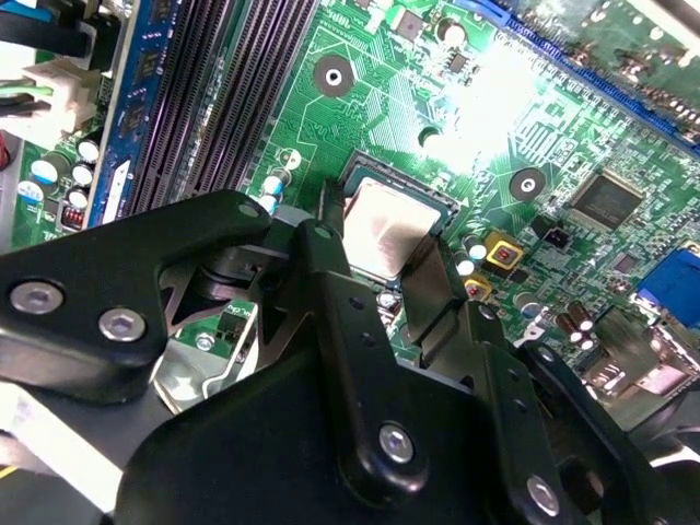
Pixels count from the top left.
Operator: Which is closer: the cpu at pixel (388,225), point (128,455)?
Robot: point (128,455)
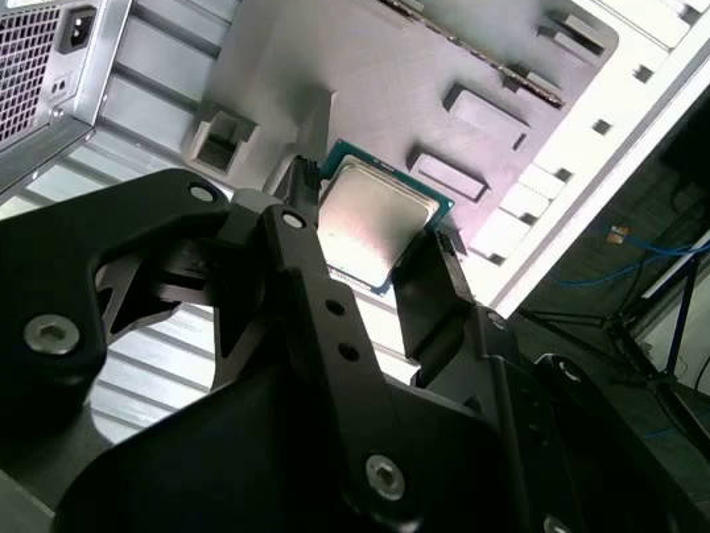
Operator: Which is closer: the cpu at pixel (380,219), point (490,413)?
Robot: point (490,413)
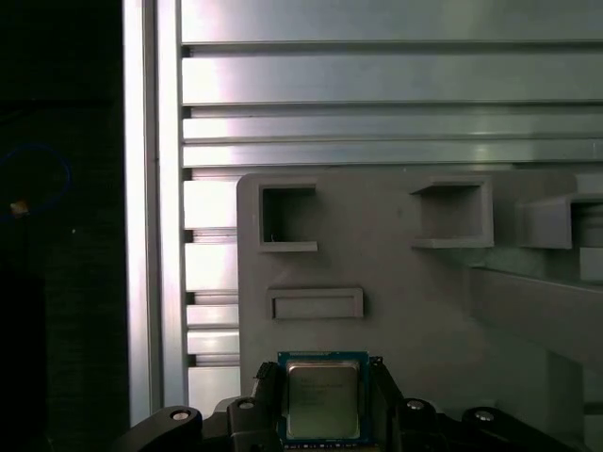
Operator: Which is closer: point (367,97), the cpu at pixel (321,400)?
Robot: cpu at pixel (321,400)
